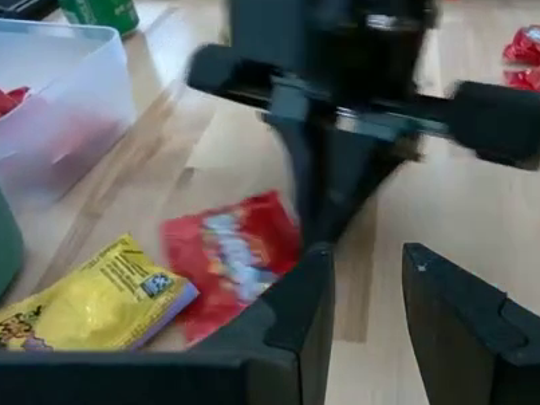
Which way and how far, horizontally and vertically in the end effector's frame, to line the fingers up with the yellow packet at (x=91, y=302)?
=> left: 11.8 centimeters, down: 6.1 centimeters
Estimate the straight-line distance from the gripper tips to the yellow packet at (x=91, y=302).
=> 14.9 centimeters
